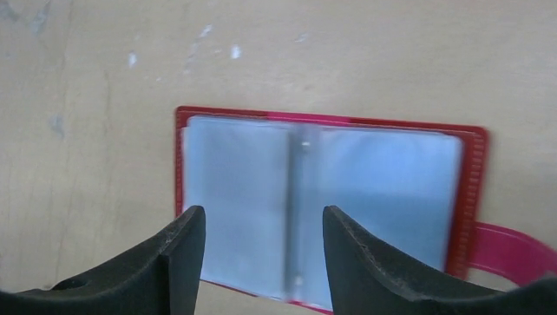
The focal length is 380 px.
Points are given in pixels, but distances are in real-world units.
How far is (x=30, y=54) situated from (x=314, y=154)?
0.22m

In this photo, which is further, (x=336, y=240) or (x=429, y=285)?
(x=336, y=240)

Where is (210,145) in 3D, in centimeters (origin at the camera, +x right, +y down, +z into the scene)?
(-3.8, -0.7, 21.0)

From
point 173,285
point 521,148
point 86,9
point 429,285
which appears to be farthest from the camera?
point 86,9

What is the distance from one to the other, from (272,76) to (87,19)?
13.3cm

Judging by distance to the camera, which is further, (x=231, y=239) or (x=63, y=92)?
(x=63, y=92)

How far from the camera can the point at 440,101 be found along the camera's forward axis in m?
0.17

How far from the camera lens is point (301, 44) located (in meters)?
0.19

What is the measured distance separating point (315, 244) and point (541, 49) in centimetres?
12.7

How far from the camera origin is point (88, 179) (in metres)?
0.26

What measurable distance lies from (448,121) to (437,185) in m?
0.03

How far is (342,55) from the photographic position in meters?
0.18

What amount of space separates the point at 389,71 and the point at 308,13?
0.05 meters

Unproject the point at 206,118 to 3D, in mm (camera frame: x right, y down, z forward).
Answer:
(-40, -21, 208)

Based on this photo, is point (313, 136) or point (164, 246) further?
point (313, 136)

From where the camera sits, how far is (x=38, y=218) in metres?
0.29

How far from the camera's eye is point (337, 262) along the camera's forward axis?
11.5 centimetres

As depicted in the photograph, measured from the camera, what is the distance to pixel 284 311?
0.21 m

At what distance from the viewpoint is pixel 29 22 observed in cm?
25.7

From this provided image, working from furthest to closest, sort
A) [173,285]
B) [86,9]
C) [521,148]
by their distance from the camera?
[86,9] → [521,148] → [173,285]

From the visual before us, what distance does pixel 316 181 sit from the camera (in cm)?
18.8

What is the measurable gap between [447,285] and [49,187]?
0.29 m

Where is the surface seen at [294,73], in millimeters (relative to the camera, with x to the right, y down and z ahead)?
(8, -42, 190)
